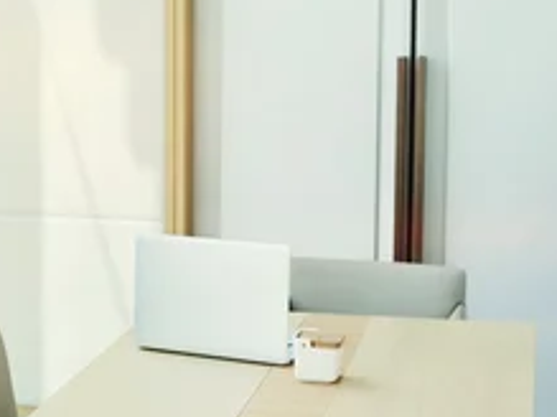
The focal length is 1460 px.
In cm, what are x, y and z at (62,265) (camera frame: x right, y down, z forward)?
(-74, 20, 499)

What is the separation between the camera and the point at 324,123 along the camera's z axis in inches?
189

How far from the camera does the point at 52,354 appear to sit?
5.04 metres

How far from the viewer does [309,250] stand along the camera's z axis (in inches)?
192

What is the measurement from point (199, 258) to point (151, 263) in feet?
0.38

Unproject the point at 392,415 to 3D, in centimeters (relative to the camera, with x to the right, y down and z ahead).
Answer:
(21, 38, 273)

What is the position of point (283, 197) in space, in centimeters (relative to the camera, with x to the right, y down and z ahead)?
(2, -4, 487)

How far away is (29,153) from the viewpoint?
496cm

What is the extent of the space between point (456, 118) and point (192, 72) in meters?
0.88

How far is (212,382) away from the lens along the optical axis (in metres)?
2.91

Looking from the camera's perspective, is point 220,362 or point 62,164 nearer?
point 220,362

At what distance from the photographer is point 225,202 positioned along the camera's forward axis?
4.92 metres

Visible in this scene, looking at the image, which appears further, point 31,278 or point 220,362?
point 31,278

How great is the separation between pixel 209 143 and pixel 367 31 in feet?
2.14

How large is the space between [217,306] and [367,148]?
1.83 m

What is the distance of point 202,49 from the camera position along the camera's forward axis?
192 inches

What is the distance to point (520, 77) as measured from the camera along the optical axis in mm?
4674

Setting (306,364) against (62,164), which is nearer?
(306,364)

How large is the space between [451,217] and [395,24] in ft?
2.13

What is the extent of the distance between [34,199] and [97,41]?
0.59 m

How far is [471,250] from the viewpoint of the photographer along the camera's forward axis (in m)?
4.79
